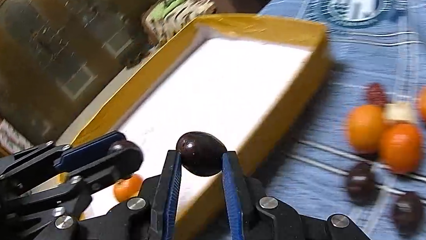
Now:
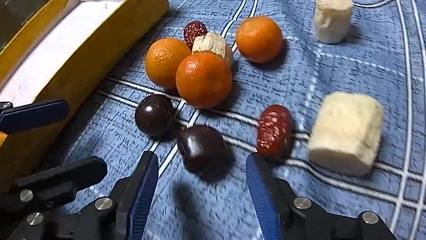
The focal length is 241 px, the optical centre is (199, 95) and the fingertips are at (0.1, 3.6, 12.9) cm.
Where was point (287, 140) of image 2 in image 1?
out of view
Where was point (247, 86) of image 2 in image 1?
out of view
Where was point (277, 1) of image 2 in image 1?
out of view
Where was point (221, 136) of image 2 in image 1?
[418, 199]
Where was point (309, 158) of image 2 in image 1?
out of view
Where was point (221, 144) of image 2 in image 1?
[419, 206]
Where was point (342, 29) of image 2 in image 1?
out of view
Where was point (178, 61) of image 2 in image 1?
[378, 129]
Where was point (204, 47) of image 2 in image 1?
[400, 115]
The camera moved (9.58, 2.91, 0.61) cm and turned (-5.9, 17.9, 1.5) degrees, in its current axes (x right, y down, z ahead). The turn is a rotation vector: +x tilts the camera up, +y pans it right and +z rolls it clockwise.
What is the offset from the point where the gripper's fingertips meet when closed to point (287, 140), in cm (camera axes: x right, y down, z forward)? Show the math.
Match in image 1: out of view, so can't triangulate
Depth: about 11.9 cm
Right of the camera: about 4.6 cm
Down from the camera: about 2.3 cm
From the fingertips = (right, down, depth) - fingertips = (4.6, 2.3, 11.9) - (0.1, 3.6, 12.9) = (4.5, -1.3, -1.0) cm
Between the fingers? maybe
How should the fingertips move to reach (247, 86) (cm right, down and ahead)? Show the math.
Match in image 1: out of view, so can't triangulate
Depth: about 15.8 cm
Right of the camera = (x - centre x) * depth / focal length = (247 - 199) * 15.8 / 241 = 3.1 cm
Down from the camera = (y - centre y) * depth / focal length = (86 - 95) * 15.8 / 241 = -0.6 cm
From the fingertips = (right, down, depth) - fingertips = (3.1, -0.6, 15.8) - (0.1, 3.6, 12.9) = (3.0, -4.2, 2.9) cm
Between the fingers? no
